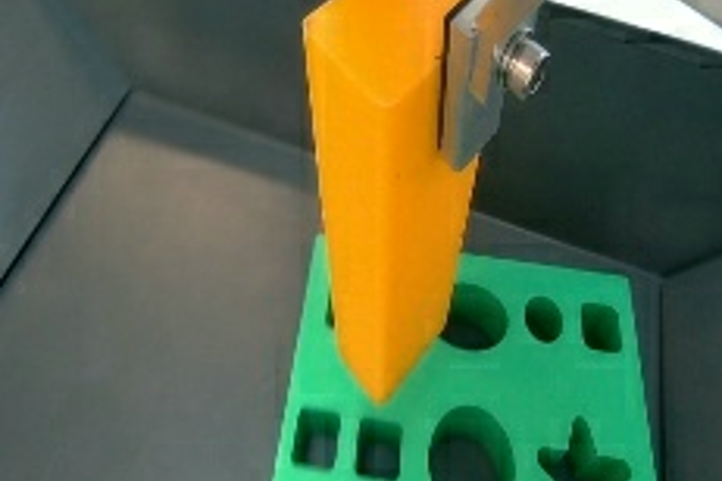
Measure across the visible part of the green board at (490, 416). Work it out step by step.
Real span: about 22.9 cm
Edge pixels: (285, 416), (645, 416)
Span in the image = 645 - 285 = 360 px
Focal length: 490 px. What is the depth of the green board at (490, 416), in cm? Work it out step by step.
Distance from the camera = focal length * real span / span in the image = 490 * 22.9 / 360 = 31.2 cm
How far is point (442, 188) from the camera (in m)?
0.16
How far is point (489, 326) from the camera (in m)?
0.37
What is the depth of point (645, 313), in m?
0.39
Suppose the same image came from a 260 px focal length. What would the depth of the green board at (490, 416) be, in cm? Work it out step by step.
Distance from the camera = focal length * real span / span in the image = 260 * 22.9 / 360 = 16.5 cm
